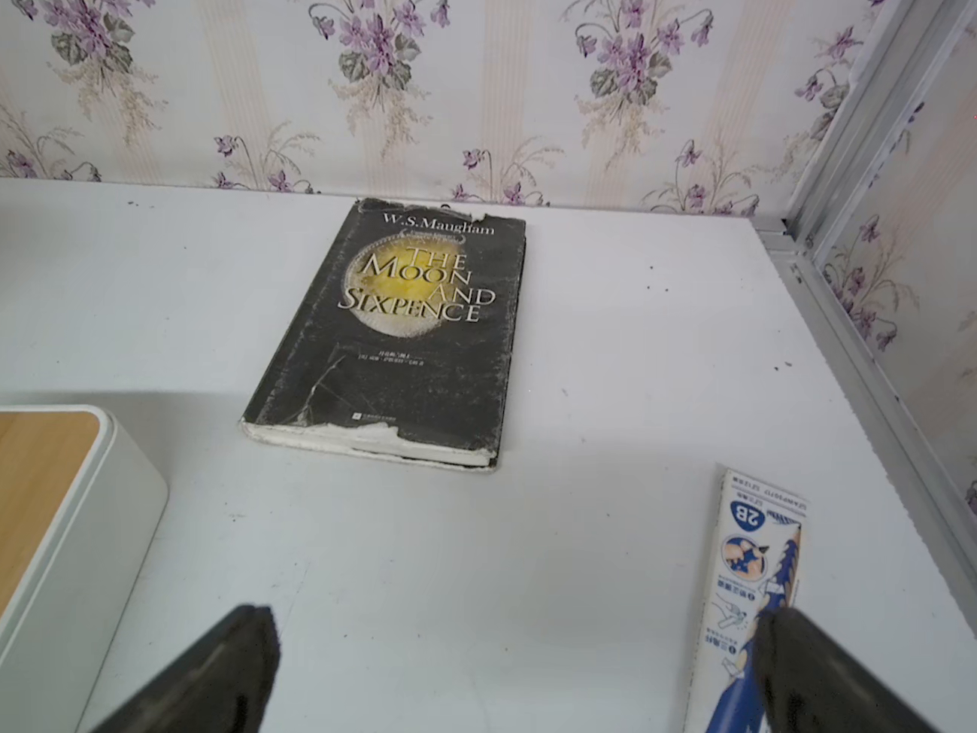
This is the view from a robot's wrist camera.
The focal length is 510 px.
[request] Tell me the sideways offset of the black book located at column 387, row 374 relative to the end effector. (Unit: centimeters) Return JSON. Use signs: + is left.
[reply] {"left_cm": 8}
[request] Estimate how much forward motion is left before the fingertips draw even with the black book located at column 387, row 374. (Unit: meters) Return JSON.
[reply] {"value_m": 0.22}
